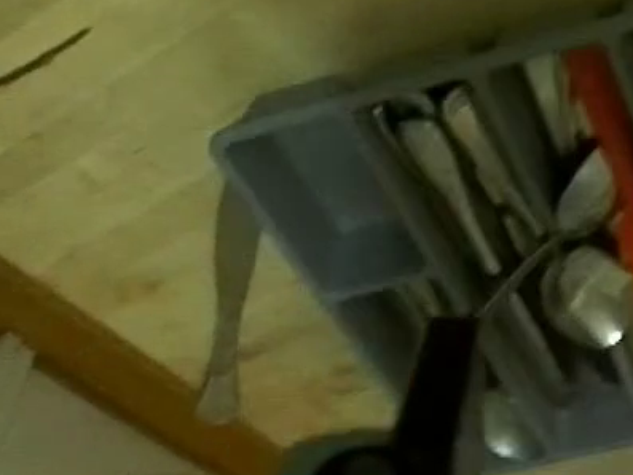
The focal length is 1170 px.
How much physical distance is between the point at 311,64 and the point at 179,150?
0.091 meters

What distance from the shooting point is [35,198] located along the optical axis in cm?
66.7

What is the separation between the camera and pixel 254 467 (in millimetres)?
2444

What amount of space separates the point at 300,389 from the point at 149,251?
144 mm

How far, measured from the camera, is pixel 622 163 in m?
0.557

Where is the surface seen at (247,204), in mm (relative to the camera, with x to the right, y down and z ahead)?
(-31, -16, 592)

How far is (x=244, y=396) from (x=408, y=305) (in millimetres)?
153

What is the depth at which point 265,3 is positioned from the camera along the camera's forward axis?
0.561 metres

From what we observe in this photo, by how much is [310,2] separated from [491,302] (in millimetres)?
187

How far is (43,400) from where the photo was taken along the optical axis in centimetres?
225.0

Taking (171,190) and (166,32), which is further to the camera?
(171,190)

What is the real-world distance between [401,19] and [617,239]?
0.530ft

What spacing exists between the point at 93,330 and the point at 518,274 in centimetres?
165.6

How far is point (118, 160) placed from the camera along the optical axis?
0.641m

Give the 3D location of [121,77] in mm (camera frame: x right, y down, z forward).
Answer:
(-91, -78, 601)

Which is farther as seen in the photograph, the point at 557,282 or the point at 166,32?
the point at 557,282

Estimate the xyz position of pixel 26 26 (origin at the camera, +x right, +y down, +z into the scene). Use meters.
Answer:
(-0.131, -0.099, 0.586)

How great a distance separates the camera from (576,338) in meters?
0.638

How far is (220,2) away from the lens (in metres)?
0.564

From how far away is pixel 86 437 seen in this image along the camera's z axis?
2.285 meters
